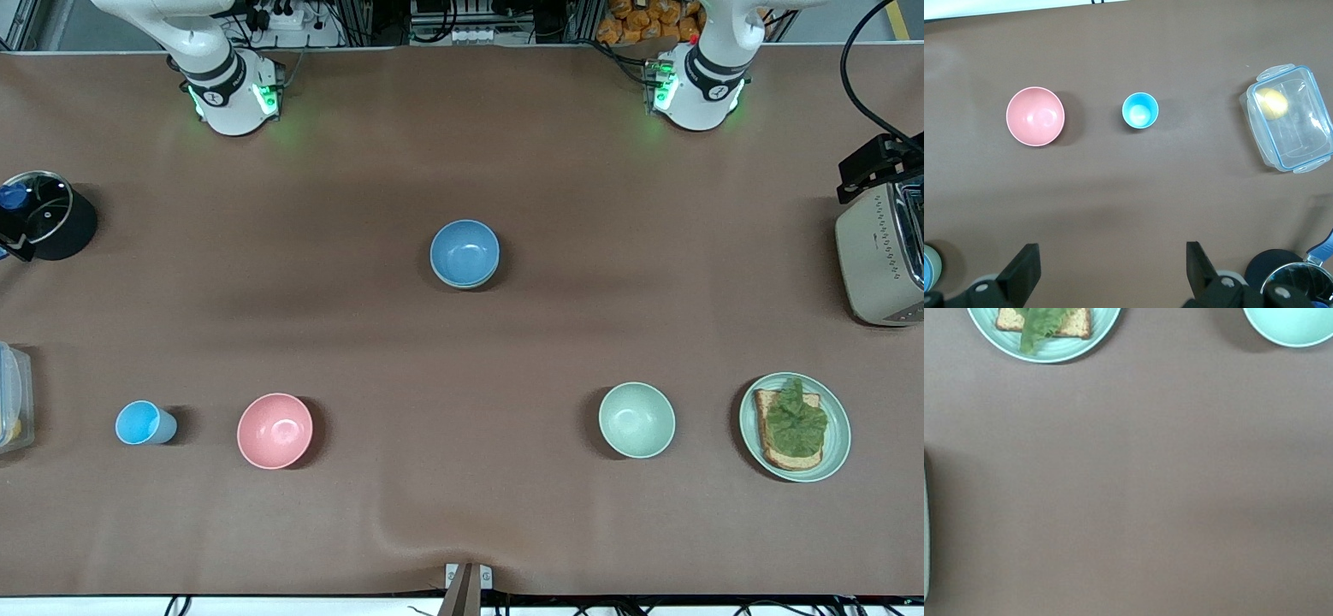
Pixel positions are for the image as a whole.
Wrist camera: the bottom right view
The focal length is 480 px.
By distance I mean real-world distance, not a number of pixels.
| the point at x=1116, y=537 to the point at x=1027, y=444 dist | 171 millimetres |
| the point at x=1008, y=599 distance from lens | 676 millimetres |
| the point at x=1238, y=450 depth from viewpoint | 623 millimetres |
